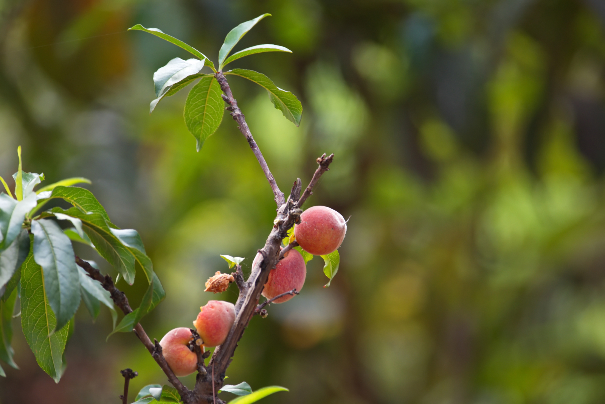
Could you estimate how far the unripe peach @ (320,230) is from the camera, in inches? roughly 22in
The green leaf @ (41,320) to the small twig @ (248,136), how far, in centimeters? roughly 21cm
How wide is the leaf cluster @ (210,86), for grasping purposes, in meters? roughly 0.12m
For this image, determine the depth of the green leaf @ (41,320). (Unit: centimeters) roughly 56cm
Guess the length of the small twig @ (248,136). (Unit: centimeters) roughly 12cm
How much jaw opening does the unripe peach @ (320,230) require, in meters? roughly 0.04m
